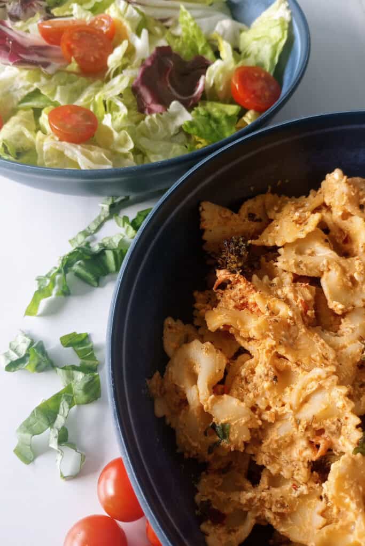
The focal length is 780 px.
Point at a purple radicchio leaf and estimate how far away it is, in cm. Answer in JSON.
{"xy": [169, 81], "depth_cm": 47.5}
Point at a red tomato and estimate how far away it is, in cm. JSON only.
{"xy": [118, 493], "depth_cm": 36.2}
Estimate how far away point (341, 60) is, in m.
0.497
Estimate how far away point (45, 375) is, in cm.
40.0
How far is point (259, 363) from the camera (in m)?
0.343
